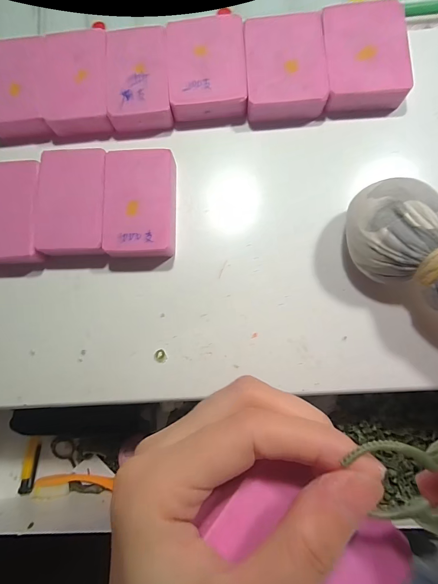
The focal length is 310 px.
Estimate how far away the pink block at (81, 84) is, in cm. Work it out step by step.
Edge pixels: (71, 31), (78, 138)
Real size ≈ 7.7 cm
Size in pixels = sqrt((78 - 71)^2 + (138 - 31)^2) = 107 px
Depth = focal length * real size / size in pixels = 310 * 7.7 / 107 = 22.3 cm
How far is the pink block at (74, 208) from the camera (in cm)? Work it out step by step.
Edge pixels: (72, 149), (70, 255)
Real size ≈ 7.2 cm
Size in pixels = sqrt((72 - 70)^2 + (255 - 149)^2) = 106 px
Depth = focal length * real size / size in pixels = 310 * 7.2 / 106 = 21.1 cm
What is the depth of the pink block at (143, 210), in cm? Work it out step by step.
Edge pixels: (138, 150), (138, 257)
Real size ≈ 7.2 cm
Size in pixels = 257 - 150 = 107 px
Depth = focal length * real size / size in pixels = 310 * 7.2 / 107 = 20.9 cm
